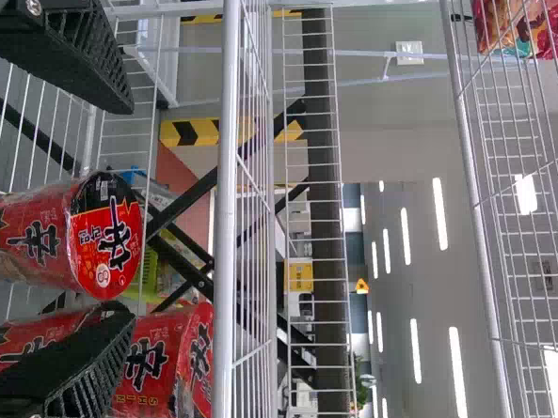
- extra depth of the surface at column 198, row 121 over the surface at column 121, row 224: 1.280 m
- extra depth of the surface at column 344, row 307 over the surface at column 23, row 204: 0.101 m
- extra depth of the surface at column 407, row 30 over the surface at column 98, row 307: 1.317 m
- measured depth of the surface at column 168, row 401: 0.309 m
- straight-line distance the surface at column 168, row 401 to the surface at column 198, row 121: 1.539 m
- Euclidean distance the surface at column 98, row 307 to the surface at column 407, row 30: 1.797 m
